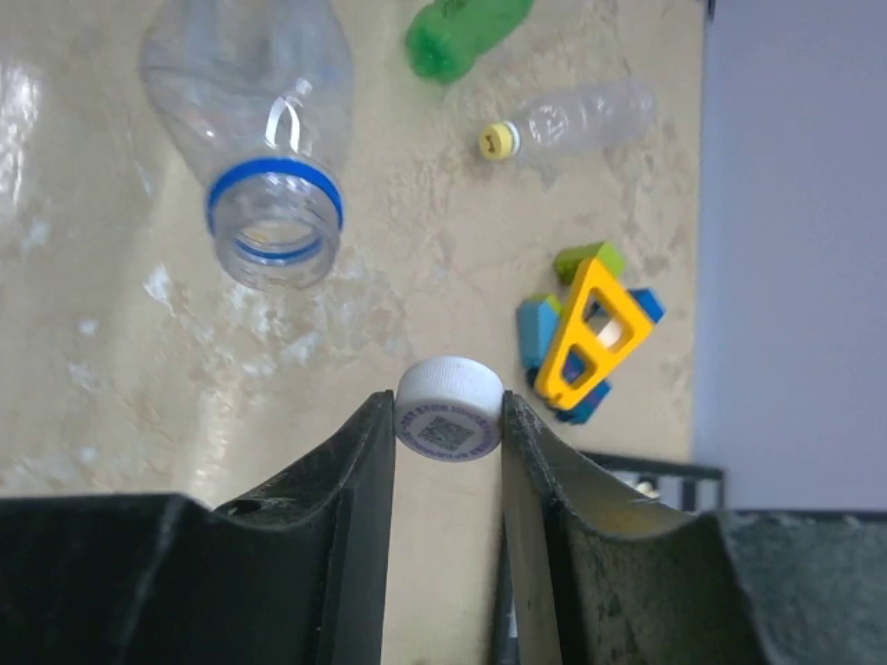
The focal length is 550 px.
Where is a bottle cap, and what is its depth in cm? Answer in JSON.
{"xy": [448, 405], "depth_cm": 13.0}
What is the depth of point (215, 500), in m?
0.355
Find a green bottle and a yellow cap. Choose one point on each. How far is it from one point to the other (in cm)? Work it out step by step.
Green bottle: at (451, 33), depth ≈ 42.1 cm
Yellow cap: at (496, 139), depth ≈ 45.9 cm
Gap in the image plane ≈ 7.9 cm
Depth gap = 45.9 - 42.1 = 3.8 cm
Distance = √(gap in the image plane² + depth gap²) = √(7.9² + 3.8²) = 8.8 cm
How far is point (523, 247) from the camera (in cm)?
51.7
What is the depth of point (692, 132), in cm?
69.0
